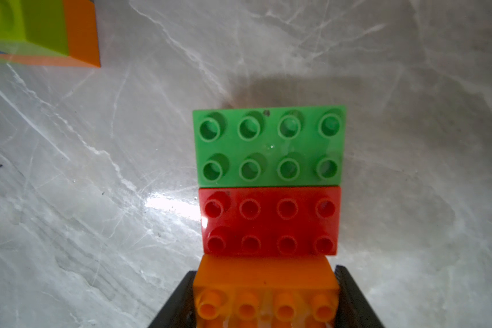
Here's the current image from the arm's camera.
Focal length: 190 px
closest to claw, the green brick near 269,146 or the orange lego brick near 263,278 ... The orange lego brick.
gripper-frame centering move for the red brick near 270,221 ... Right by 0.8 centimeters; up by 3.1 centimeters.
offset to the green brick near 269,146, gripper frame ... Right by 0.7 centimeters; up by 6.0 centimeters; forward by 1.5 centimeters.
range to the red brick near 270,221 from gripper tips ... 3.2 centimeters.
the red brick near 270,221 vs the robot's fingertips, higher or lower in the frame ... Higher.
